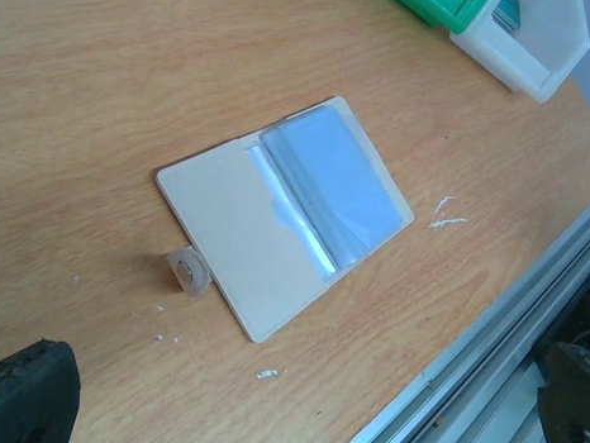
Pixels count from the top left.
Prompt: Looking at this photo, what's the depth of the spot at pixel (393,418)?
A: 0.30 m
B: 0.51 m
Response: A: 0.30 m

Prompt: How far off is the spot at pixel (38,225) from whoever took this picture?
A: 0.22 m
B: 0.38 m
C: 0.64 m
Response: A: 0.22 m

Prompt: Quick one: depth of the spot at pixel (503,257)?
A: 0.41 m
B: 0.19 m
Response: A: 0.41 m

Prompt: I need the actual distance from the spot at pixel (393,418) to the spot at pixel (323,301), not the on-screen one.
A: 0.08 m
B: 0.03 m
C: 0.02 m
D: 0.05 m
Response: A: 0.08 m

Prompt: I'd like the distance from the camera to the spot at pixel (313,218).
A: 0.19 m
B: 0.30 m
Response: B: 0.30 m

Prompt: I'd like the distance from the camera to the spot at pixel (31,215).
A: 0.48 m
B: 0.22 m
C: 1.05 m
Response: B: 0.22 m

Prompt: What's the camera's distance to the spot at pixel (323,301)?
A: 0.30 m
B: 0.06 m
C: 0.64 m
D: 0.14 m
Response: A: 0.30 m

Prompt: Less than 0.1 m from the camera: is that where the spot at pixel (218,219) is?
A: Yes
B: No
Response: B: No

